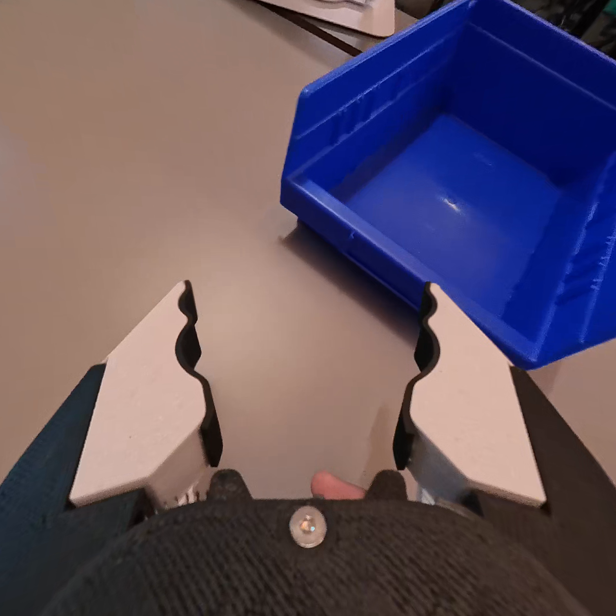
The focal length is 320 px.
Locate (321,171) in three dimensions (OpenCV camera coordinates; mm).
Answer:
(10, -108, 252)

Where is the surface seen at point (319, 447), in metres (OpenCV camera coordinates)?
(0.007, 0.087, 0.197)

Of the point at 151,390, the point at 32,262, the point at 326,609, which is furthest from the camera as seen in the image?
the point at 32,262

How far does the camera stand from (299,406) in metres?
0.206

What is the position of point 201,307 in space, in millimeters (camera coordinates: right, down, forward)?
(-75, 0, 221)

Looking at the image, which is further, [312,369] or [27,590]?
[312,369]

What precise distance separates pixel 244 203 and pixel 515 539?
0.264 m

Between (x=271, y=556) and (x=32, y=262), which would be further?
(x=32, y=262)

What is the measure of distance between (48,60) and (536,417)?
44.8 cm

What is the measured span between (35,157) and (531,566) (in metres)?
0.354

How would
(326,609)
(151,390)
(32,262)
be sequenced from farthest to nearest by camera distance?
(32,262)
(151,390)
(326,609)

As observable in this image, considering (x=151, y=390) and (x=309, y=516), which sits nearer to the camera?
(x=309, y=516)

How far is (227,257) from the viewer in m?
0.242

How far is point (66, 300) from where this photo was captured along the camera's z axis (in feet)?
0.673

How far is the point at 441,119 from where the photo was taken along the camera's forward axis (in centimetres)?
37.0

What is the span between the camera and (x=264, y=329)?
0.731 feet

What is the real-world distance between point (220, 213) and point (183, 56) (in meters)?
0.212

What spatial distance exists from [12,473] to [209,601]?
0.048 m

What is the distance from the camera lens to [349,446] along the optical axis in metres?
0.201

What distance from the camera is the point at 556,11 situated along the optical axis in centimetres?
252.3

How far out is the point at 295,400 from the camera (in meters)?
0.206

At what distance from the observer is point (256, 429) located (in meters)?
0.195

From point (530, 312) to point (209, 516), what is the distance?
0.837ft
